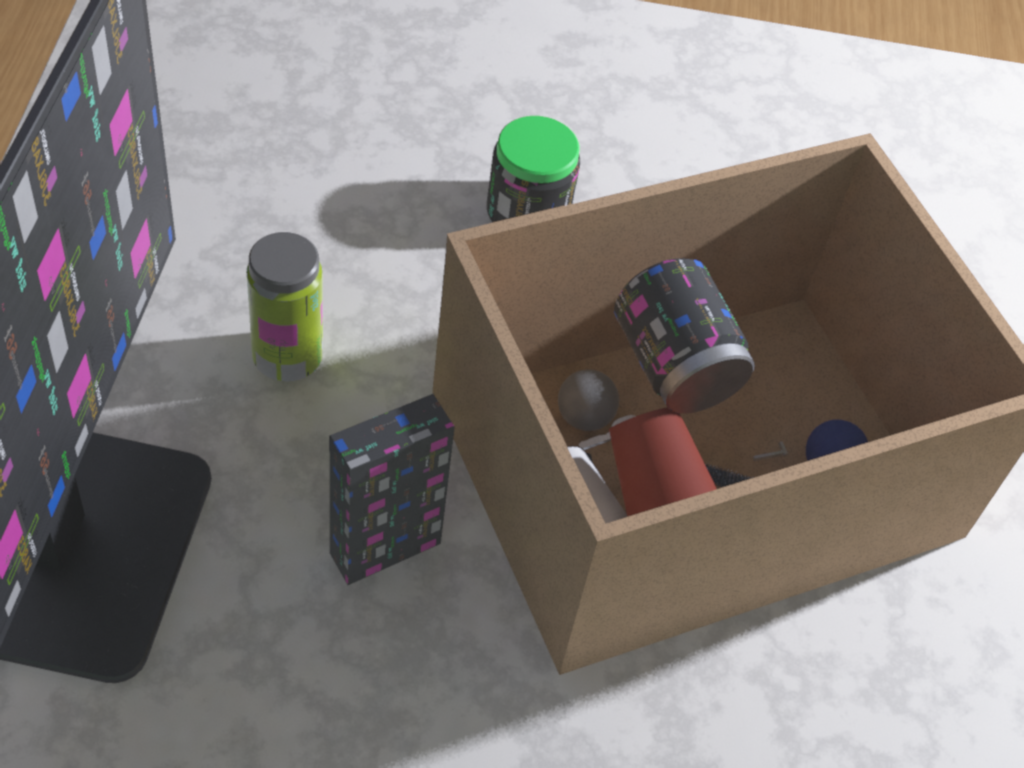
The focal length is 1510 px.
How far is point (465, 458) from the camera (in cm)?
134.2
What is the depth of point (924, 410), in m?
1.346
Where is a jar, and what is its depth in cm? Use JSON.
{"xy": [285, 306], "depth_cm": 128.9}
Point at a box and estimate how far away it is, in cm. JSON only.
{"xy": [388, 487], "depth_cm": 117.3}
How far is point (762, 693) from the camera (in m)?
1.247
